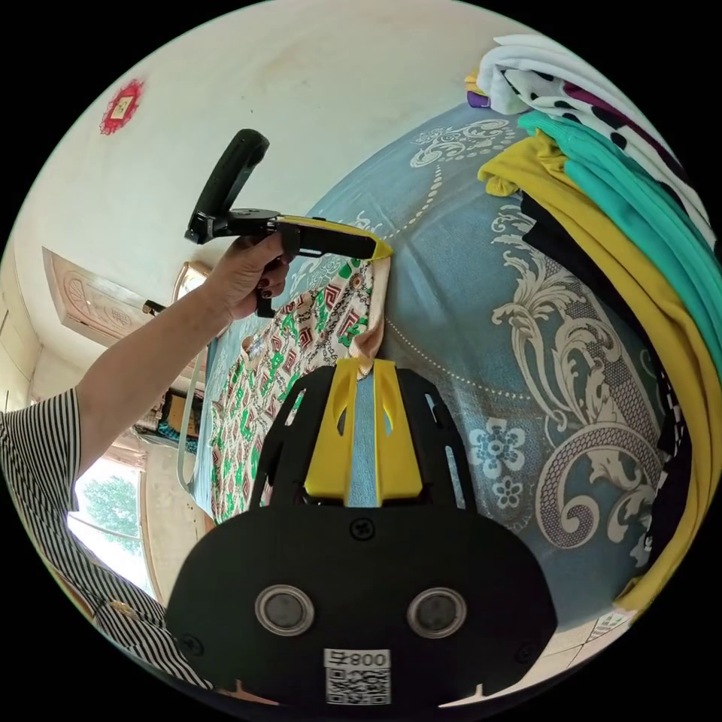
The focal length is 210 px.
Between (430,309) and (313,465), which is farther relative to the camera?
(430,309)

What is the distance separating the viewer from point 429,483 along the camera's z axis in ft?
0.20

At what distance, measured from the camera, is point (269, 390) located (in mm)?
360

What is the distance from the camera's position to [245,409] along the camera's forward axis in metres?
0.42

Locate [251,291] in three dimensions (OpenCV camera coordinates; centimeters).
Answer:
(-11.7, -8.2, 20.4)

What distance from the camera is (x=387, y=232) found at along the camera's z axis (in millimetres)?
267

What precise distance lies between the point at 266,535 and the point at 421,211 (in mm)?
330

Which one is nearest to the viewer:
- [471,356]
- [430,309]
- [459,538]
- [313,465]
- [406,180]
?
[459,538]

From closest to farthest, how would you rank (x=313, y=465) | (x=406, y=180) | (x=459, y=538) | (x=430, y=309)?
(x=459, y=538)
(x=313, y=465)
(x=430, y=309)
(x=406, y=180)

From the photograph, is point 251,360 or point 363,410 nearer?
point 363,410

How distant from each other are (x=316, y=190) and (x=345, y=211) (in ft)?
0.98

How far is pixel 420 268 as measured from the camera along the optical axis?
201 millimetres

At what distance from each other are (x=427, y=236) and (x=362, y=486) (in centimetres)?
26.4

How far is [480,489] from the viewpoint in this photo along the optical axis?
0.343 ft

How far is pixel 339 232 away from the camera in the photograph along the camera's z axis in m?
0.19

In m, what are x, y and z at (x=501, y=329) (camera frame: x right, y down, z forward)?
(0.101, -0.027, 0.130)

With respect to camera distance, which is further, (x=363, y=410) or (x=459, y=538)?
(x=363, y=410)

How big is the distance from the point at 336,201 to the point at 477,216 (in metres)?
0.46

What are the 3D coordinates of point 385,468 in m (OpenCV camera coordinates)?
(0.009, 0.034, 0.066)

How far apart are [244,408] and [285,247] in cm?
38.1

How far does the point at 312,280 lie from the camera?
384 mm

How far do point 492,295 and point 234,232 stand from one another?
0.24 meters

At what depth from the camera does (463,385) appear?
0.451 ft
